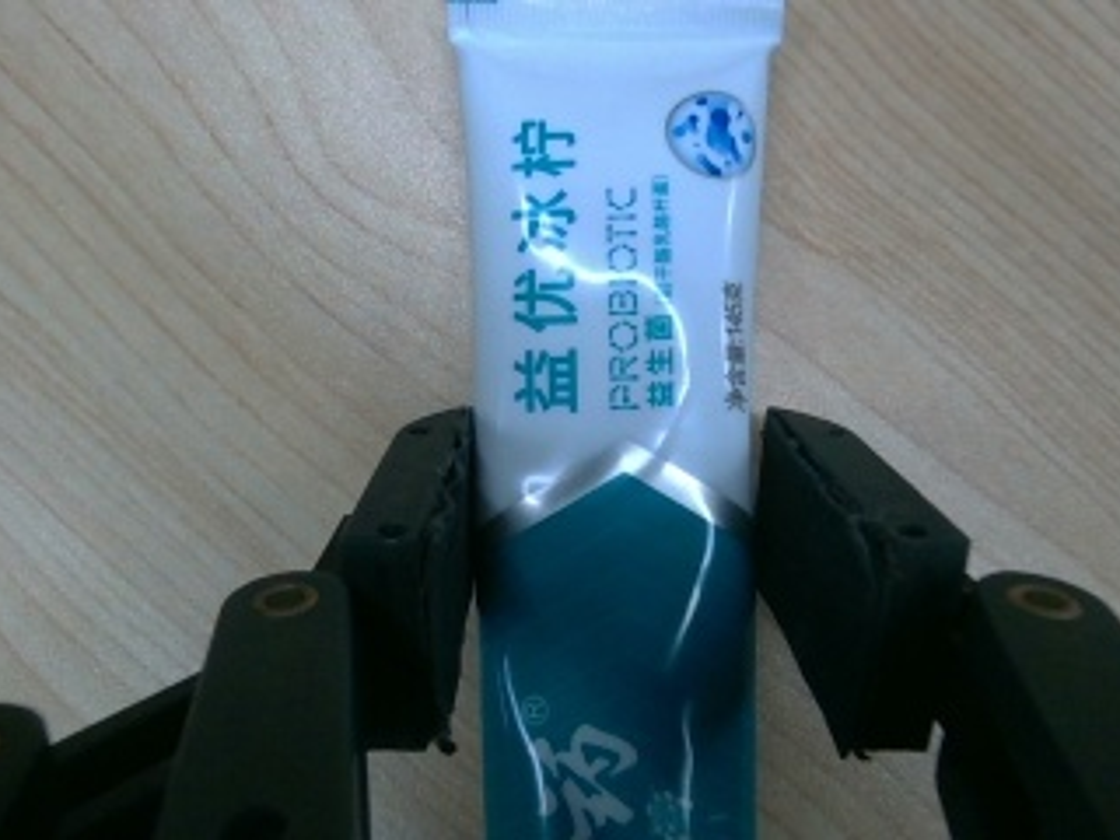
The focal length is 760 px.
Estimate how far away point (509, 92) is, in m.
0.09
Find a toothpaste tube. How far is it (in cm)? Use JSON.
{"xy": [614, 85], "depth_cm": 8.5}
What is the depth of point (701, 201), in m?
0.08
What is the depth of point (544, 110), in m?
0.09
